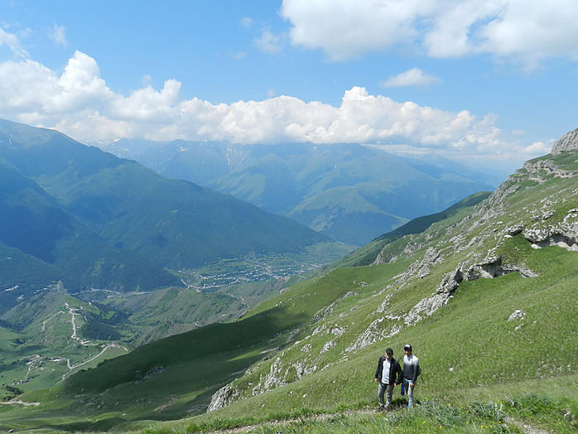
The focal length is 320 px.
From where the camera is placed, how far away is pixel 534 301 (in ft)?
122

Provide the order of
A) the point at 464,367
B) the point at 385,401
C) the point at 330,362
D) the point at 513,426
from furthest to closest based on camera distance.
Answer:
1. the point at 330,362
2. the point at 464,367
3. the point at 385,401
4. the point at 513,426

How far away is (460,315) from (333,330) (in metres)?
33.7

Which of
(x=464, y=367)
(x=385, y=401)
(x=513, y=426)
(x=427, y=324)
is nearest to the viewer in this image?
(x=513, y=426)

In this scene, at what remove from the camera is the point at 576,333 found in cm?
2976

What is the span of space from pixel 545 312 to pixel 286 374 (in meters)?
48.5

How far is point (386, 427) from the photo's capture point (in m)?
12.0

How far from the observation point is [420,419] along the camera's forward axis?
12.7 m

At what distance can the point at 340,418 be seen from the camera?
15358 millimetres

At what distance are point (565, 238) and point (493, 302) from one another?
692 inches

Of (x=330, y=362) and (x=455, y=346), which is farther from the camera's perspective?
(x=330, y=362)

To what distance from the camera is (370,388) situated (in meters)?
35.8

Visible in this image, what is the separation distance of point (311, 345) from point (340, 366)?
2624cm

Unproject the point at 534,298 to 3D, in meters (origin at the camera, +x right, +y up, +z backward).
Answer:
(27.90, -9.43, -38.33)

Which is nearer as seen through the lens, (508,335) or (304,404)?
(508,335)

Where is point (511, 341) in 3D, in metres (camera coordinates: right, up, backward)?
(21.35, -12.13, -32.23)

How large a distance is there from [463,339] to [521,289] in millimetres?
16214

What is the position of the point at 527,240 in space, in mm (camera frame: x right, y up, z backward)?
(39836, -4108, -56337)

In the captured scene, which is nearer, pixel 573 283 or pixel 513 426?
pixel 513 426

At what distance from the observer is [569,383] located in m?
16.6

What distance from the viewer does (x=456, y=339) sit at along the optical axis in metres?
37.0

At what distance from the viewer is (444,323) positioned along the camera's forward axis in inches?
1863

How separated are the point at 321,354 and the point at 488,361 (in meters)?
41.3
